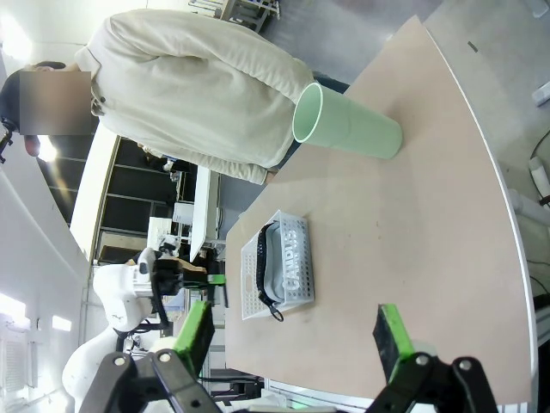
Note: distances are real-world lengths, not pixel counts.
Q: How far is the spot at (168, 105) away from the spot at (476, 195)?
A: 0.668 m.
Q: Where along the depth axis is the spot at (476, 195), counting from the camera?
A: 0.300 m.
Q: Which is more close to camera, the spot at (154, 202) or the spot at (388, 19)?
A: The spot at (388, 19).
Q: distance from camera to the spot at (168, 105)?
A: 0.699 m.
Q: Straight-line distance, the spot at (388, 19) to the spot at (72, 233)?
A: 5.017 m.
